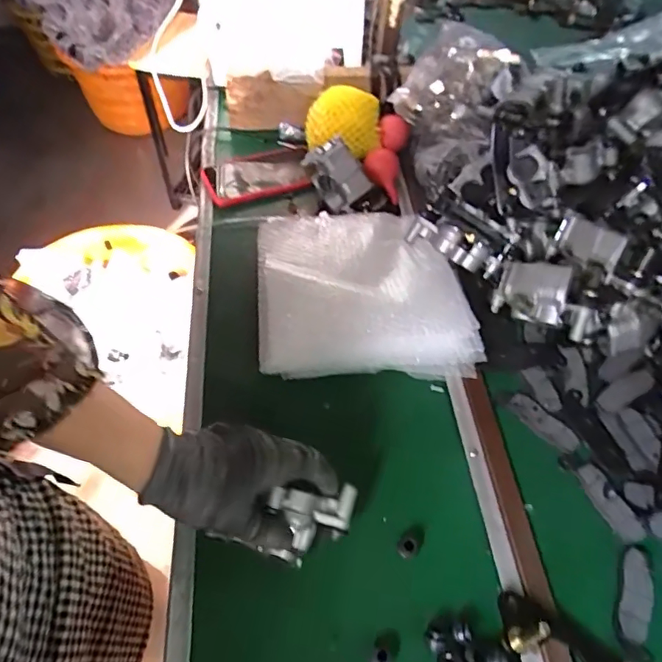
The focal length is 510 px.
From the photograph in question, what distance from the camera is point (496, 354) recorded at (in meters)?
0.550

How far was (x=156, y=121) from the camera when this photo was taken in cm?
151.4

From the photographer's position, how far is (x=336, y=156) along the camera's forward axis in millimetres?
640

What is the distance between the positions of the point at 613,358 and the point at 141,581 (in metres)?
0.591

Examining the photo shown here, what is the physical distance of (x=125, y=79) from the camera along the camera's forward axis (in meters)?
1.812

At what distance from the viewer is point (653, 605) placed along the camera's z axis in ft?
1.370

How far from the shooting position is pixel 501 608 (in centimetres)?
40.3

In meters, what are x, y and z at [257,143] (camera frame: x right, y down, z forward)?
(-0.108, -0.274, 0.757)

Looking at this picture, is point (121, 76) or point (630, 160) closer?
point (630, 160)

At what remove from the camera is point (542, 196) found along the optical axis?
0.613 meters

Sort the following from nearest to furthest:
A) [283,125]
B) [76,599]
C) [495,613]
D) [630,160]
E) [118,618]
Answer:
[495,613] < [76,599] < [118,618] < [630,160] < [283,125]

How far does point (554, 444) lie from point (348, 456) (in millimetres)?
204

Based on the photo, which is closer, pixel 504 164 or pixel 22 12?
pixel 504 164

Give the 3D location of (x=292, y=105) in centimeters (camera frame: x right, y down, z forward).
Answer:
(-5.6, -32.7, 75.3)

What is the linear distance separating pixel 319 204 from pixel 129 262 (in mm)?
784

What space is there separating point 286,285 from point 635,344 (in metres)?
0.375

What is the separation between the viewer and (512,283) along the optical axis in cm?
55.7

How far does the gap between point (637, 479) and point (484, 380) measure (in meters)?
0.167

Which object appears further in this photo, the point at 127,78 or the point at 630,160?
the point at 127,78

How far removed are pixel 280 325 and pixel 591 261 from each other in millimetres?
328

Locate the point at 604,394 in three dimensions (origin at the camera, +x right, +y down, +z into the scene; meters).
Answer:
(0.282, 0.065, 0.526)

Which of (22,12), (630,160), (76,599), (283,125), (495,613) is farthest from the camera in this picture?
(22,12)

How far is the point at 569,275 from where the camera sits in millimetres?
523
